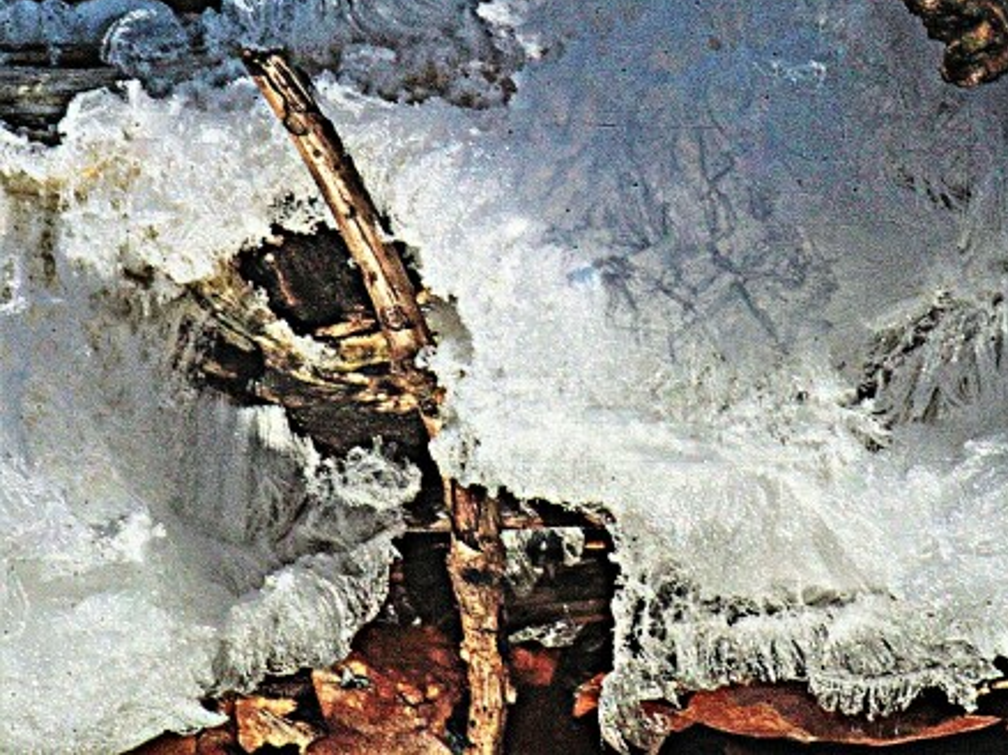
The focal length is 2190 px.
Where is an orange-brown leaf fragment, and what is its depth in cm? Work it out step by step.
Pixel: (811, 719)
Endpoints: (675, 712), (995, 723)
Size in pixels = √((995 - 675)² + (723 - 712)²) = 320 px
True size ≈ 5.1 cm
Distance from the camera = focal length · true size / size in pixels = 2190 · 5.1 / 320 = 34.9 cm
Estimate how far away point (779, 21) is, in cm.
31.3
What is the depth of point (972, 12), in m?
0.315
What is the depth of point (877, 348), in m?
0.313
